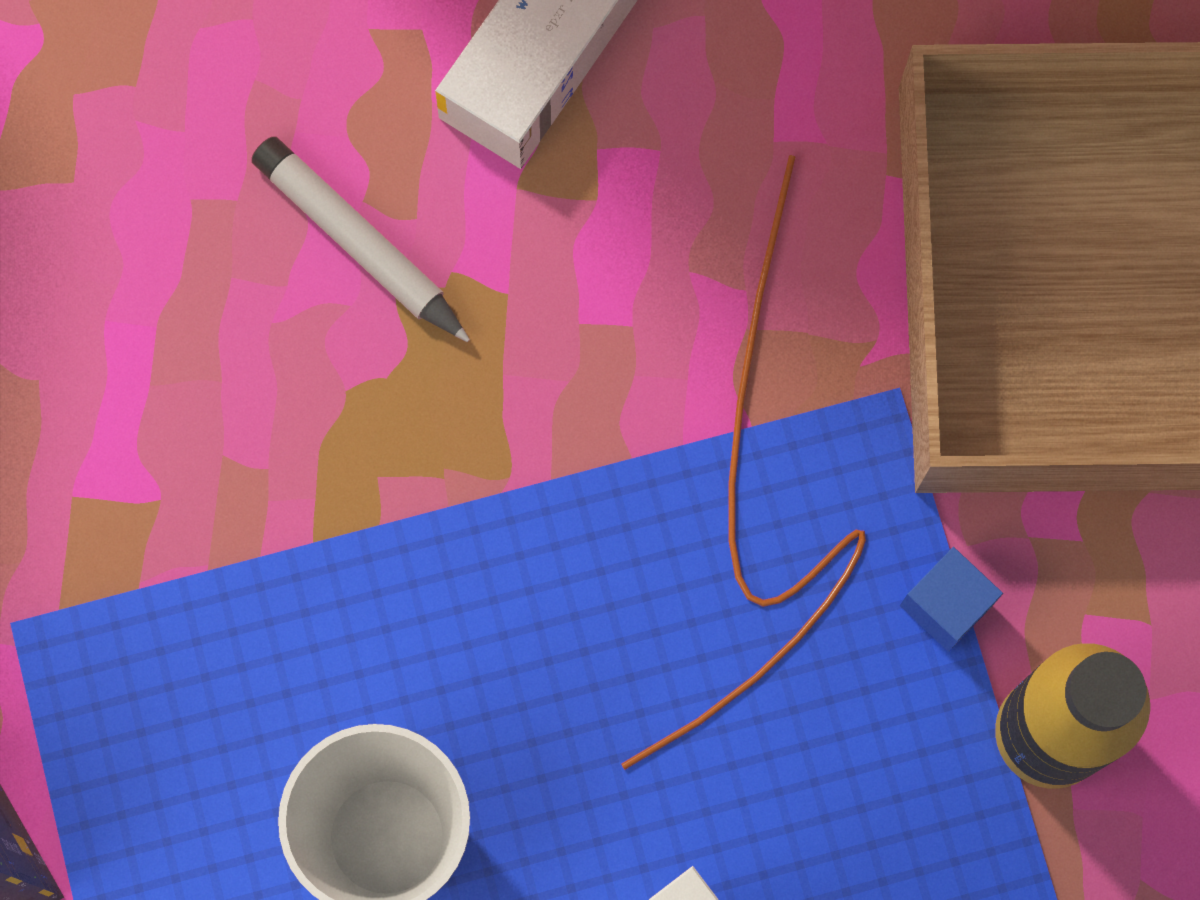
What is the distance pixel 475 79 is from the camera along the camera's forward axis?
1.247 m

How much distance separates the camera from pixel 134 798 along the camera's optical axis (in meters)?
1.208

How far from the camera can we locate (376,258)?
4.101 ft

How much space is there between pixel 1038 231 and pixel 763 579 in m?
0.206

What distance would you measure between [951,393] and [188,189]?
0.362 m

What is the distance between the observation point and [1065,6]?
1.298 metres

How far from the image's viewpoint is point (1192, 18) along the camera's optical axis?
1.298 metres

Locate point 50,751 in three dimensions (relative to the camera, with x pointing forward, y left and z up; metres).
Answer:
(1.212, 0.241, -0.132)

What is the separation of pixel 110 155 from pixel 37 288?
71 millimetres

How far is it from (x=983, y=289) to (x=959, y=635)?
0.549 ft

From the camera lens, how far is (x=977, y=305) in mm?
1260

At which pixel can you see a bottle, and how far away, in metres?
[1073, 716], 1.100 metres

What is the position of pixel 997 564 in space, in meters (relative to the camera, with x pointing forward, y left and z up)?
(1.238, -0.178, -0.051)

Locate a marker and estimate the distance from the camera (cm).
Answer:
(355,235), 125.2 cm

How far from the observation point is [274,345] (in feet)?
4.125

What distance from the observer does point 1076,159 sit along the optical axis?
50.24 inches
